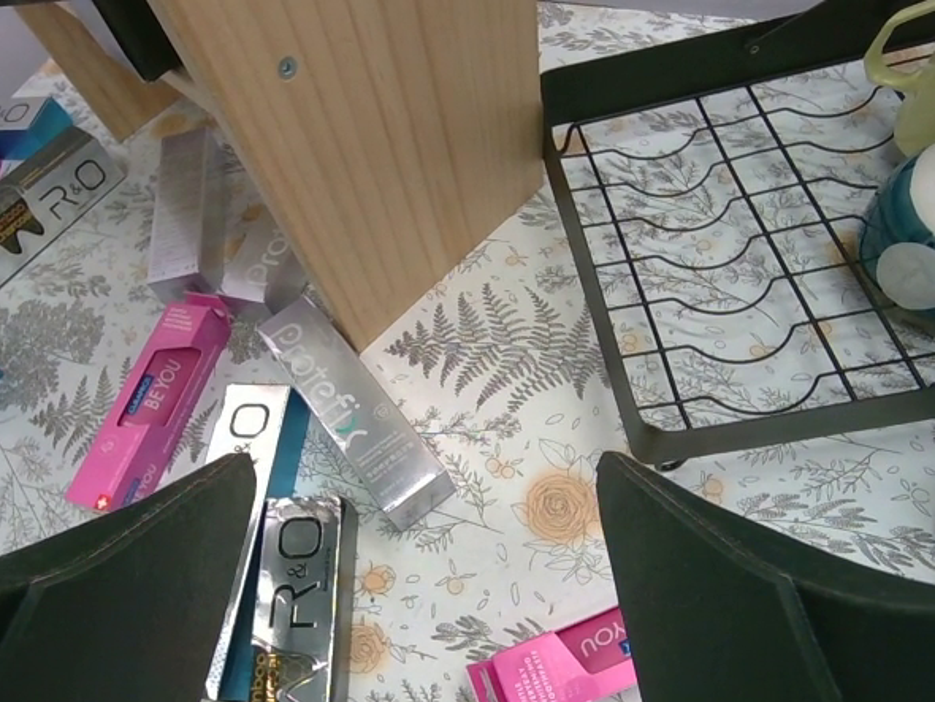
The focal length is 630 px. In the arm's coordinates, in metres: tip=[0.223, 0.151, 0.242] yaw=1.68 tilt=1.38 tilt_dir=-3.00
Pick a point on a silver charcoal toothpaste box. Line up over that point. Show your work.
Silver charcoal toothpaste box: pixel (404, 476)
Going straight down, the gripper lands at: (509, 616)
Error right in the image ≈ -0.051 m
Error up in the image ≈ 0.072 m
Image right, in the arm's axes = (cos(yaw), sin(yaw)) = (cos(1.68), sin(1.68)) = (-0.109, 0.994)
Image up, in the arm's axes = (-sin(yaw), cos(yaw)) = (-0.994, -0.109)
Move = error right * image right + error up * image up = -0.051 * (-0.109, 0.994) + 0.072 * (-0.994, -0.109) = (-0.066, -0.059) m
Goal = tip + move = (0.223, 0.151) + (-0.066, -0.059) = (0.157, 0.092) m
Length of the move = sqrt((-0.066)^2 + (-0.059)^2) = 0.089 m
Lined up before the move (within 0.02 m)? 0.089 >= 0.02, so no
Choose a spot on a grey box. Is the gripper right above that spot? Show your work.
Grey box: pixel (186, 246)
Going straight down, the gripper lands at: (509, 616)
Error right in the image ≈ -0.229 m
Error up in the image ≈ 0.272 m
Image right, in the arm's axes = (cos(yaw), sin(yaw)) = (cos(1.68), sin(1.68)) = (-0.109, 0.994)
Image up, in the arm's axes = (-sin(yaw), cos(yaw)) = (-0.994, -0.109)
Move = error right * image right + error up * image up = -0.229 * (-0.109, 0.994) + 0.272 * (-0.994, -0.109) = (-0.245, -0.257) m
Goal = tip + move = (0.223, 0.151) + (-0.245, -0.257) = (-0.022, -0.106) m
Length of the move = sqrt((-0.245)^2 + (-0.257)^2) = 0.355 m
Lined up (within 0.02 m)? 0.355 >= 0.02, so no
